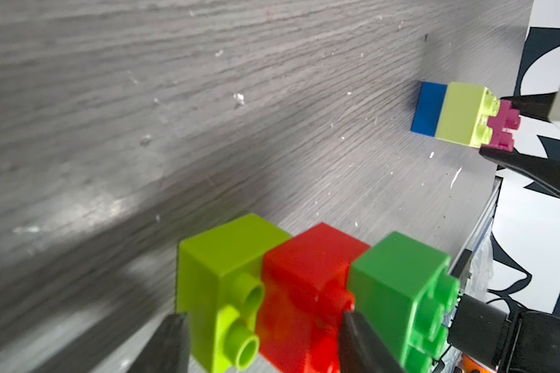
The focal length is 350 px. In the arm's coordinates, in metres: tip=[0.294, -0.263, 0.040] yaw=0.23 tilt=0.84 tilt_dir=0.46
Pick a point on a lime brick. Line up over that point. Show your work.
Lime brick: pixel (223, 268)
Spot straight below the gripper: (256, 334)
Error right in the picture ≈ -0.006 m
Error up in the picture ≈ 0.020 m
Picture right, in the arm's axes = (cos(yaw), sin(yaw)) = (cos(0.23), sin(0.23)) = (0.974, 0.228)
Picture up, in the arm's axes = (-sin(yaw), cos(yaw)) = (-0.228, 0.974)
Move = error right · picture right + error up · picture up = -0.006 · (0.974, 0.228) + 0.020 · (-0.228, 0.974) = (-0.010, 0.018) m
Target = tip + move = (0.294, -0.263) + (-0.010, 0.018) = (0.284, -0.245) m
Length of the move = √((-0.010)² + 0.018²) = 0.021 m
Lined up before moving (within 0.02 m)? 0.021 ≥ 0.02, so no
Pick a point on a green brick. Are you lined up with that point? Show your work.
Green brick: pixel (397, 274)
Spot straight below the gripper: (256, 334)
Error right in the picture ≈ 0.029 m
Error up in the picture ≈ 0.014 m
Picture right, in the arm's axes = (cos(yaw), sin(yaw)) = (cos(0.23), sin(0.23)) = (0.974, 0.228)
Picture up, in the arm's axes = (-sin(yaw), cos(yaw)) = (-0.228, 0.974)
Move = error right · picture right + error up · picture up = 0.029 · (0.974, 0.228) + 0.014 · (-0.228, 0.974) = (0.025, 0.020) m
Target = tip + move = (0.294, -0.263) + (0.025, 0.020) = (0.319, -0.243) m
Length of the move = √(0.025² + 0.020²) = 0.032 m
Lined up (within 0.02 m)? 0.032 ≥ 0.02, so no
